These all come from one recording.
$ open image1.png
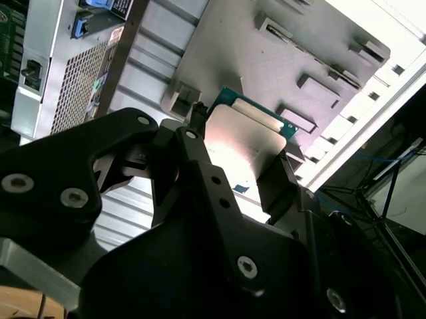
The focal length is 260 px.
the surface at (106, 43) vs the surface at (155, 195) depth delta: 14.9cm
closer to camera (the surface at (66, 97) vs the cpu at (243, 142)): the cpu at (243, 142)
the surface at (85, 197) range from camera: 6.6cm
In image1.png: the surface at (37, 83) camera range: 17.4cm
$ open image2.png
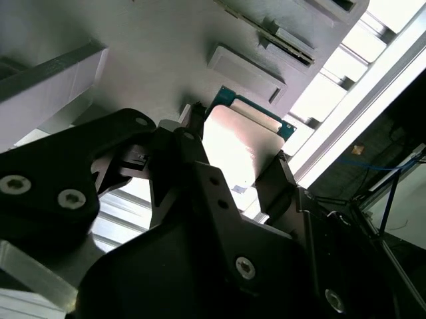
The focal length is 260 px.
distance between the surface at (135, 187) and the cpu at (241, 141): 16.2cm
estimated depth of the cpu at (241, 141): 14.0cm
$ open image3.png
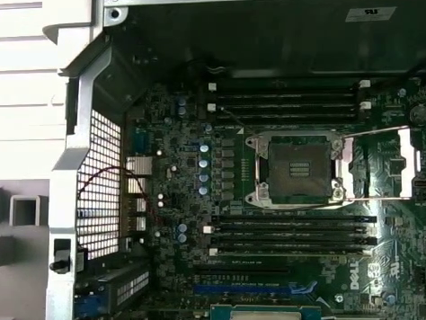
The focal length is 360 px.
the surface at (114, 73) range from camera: 25.3cm
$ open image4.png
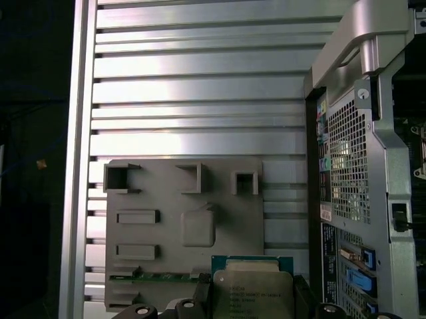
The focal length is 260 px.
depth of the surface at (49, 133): 128.7cm
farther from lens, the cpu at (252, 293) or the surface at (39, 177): the surface at (39, 177)
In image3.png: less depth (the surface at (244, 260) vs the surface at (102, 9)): the surface at (102, 9)
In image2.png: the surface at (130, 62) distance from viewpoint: 19.2cm
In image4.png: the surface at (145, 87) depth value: 38.9cm
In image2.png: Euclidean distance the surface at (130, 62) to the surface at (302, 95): 13.4cm
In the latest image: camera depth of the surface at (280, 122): 36.6cm
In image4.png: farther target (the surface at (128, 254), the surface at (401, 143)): the surface at (128, 254)
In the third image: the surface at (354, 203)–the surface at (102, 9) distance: 26.3cm
